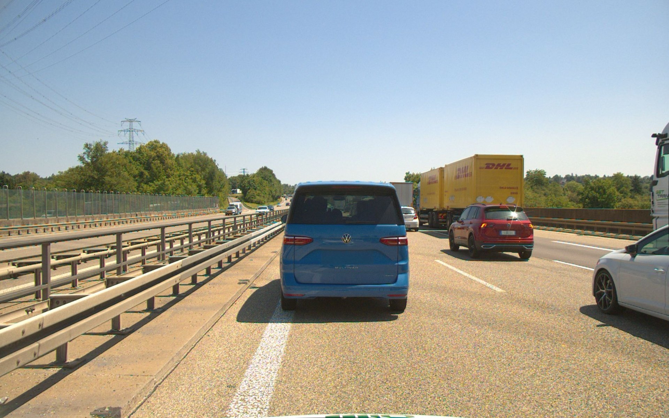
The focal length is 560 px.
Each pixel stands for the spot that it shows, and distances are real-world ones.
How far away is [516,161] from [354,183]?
22786 millimetres

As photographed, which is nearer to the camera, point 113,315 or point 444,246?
point 113,315

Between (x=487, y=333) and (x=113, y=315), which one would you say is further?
(x=487, y=333)

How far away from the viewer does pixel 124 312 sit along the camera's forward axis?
5597mm

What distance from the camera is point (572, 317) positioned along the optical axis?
797 centimetres

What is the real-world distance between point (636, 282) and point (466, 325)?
8.09ft

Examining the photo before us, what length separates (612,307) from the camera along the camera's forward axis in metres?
8.28

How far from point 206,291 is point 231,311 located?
4.91 feet

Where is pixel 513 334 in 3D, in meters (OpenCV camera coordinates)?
(2.12, 1.50, 6.87)

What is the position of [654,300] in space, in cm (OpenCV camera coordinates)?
(407, 117, 729)

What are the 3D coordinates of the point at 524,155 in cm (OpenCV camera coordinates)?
(937, -242, 2861)

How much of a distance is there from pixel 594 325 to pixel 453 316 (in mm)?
1829

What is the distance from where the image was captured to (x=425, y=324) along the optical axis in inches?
293

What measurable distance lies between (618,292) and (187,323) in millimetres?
6067

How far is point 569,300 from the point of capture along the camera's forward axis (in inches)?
377

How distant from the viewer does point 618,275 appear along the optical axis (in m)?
8.11

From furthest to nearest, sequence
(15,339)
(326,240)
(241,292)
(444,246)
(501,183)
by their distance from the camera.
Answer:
(501,183), (444,246), (241,292), (326,240), (15,339)

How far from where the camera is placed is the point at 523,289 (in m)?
10.6

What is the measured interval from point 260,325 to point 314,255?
45.3 inches

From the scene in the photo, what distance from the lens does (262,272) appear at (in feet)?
42.3

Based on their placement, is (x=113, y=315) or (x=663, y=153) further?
(x=663, y=153)

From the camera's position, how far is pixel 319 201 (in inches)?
351

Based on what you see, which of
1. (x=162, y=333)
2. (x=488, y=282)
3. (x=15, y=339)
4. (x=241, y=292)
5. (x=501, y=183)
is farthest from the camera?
(x=501, y=183)
